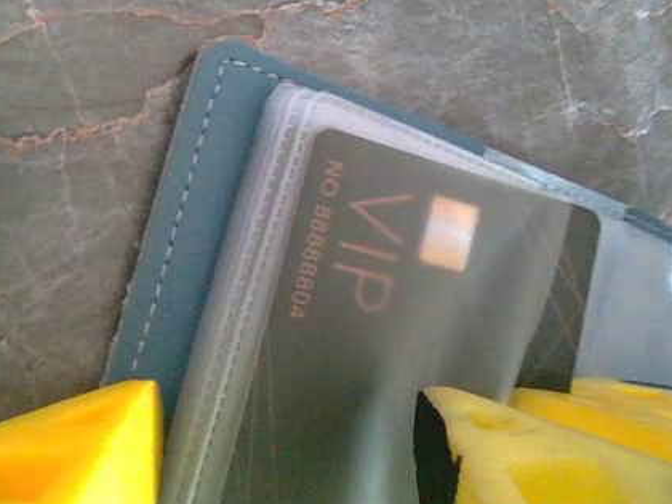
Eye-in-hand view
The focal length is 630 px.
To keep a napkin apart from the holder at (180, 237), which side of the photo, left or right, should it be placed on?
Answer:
Right.
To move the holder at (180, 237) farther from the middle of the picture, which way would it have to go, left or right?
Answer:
Left.
